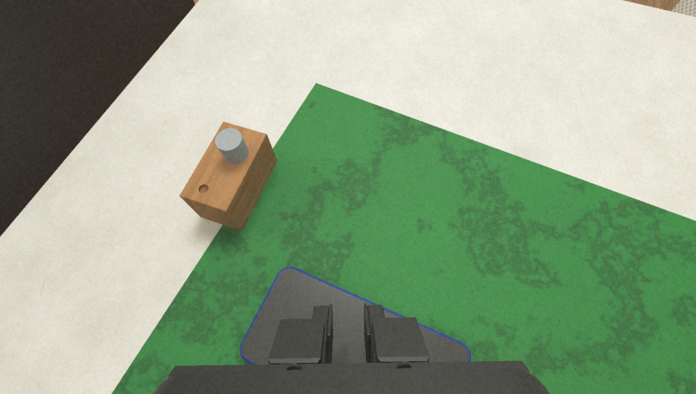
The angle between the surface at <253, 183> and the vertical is 0°.
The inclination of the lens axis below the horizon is 65°.
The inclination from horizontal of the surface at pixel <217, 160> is 0°.
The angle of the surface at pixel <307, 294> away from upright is 90°.
